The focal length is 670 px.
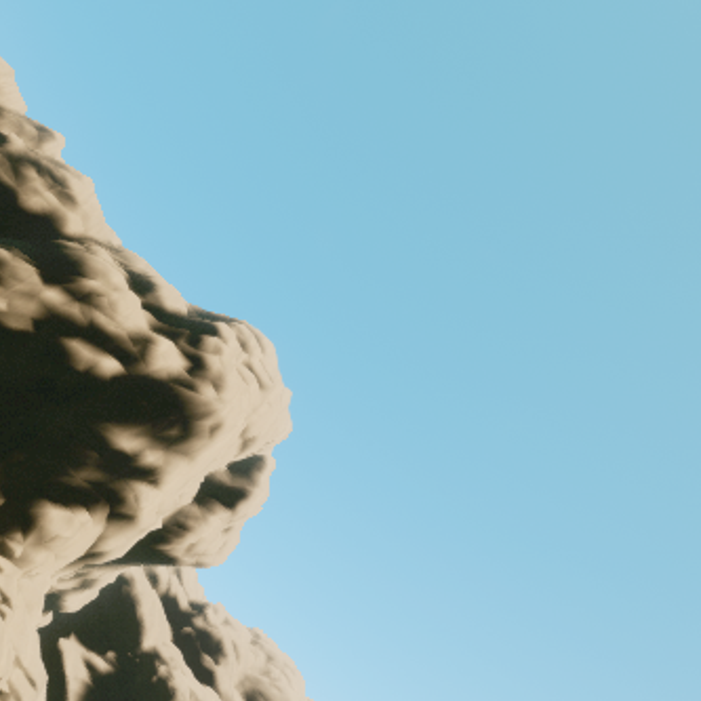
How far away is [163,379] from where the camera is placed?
24.6 m

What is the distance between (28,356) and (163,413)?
5.24 m

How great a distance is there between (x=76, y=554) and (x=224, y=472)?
503 inches

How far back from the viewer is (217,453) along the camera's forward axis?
27.1m

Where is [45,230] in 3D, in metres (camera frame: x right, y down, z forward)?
(-14.32, -5.54, 28.94)

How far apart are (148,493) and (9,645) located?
676 cm

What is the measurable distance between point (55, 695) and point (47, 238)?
82.9 feet

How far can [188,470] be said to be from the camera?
25.6m

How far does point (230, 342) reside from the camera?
96.3 ft

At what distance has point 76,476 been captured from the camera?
22.3 meters

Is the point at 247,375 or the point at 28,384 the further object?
the point at 247,375

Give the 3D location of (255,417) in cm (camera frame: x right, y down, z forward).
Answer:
(-464, 297, 3055)

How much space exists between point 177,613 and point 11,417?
116 ft

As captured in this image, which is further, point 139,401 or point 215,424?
point 215,424

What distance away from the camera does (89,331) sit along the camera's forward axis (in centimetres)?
2299

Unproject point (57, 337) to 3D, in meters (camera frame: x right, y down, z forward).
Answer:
(-10.20, -0.44, 21.83)

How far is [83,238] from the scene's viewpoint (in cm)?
3005

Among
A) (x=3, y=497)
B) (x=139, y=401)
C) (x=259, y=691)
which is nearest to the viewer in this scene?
(x=3, y=497)

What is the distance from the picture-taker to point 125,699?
39.3m

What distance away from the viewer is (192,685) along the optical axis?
1671 inches

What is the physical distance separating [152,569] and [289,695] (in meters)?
13.6

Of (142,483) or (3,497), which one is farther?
(142,483)

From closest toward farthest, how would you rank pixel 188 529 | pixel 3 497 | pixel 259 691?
pixel 3 497 → pixel 188 529 → pixel 259 691
